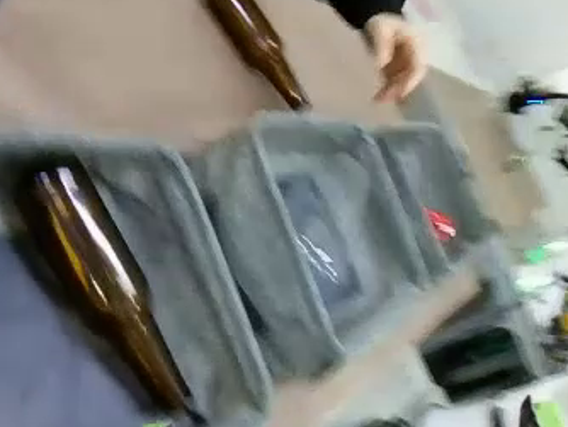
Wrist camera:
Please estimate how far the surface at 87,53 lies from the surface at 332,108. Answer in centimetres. 46.6 centimetres
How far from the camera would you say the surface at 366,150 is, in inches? 29.9 inches
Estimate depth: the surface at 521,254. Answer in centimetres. 219.9 centimetres
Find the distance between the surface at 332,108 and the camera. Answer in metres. 0.937 metres
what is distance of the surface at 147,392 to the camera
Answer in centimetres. 43.8 centimetres
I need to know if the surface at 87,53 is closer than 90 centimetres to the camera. yes
